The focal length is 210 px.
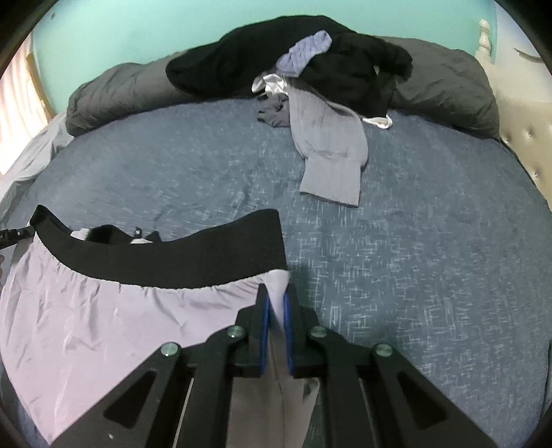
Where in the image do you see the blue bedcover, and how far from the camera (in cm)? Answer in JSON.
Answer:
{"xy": [414, 241], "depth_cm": 22.0}

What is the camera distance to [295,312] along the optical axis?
95mm

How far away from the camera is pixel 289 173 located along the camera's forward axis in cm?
30.5

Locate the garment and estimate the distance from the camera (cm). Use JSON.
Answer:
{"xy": [103, 316], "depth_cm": 15.4}

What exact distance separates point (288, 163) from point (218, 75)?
0.41m

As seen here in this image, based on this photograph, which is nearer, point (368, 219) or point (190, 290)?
point (190, 290)

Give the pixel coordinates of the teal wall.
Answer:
(120, 31)

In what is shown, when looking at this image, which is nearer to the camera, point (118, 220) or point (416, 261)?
point (416, 261)

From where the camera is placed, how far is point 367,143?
35.2 cm

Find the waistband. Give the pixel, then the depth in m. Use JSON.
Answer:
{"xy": [179, 255], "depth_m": 0.182}

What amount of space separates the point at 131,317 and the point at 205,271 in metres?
0.09

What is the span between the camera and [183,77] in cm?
46.1

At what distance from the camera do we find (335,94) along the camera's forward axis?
389mm

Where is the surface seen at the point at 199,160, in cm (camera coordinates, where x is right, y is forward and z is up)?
(-13.5, 34.3, 13.0)

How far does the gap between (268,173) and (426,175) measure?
0.27m

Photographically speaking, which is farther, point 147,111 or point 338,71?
point 147,111

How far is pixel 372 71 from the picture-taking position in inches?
13.56

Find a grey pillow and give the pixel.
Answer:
(448, 79)

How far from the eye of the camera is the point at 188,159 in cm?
35.0

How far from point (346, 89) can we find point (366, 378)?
0.50 meters

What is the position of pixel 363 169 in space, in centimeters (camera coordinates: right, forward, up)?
(13.8, 30.5, 10.3)

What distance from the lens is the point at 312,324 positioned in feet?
0.29
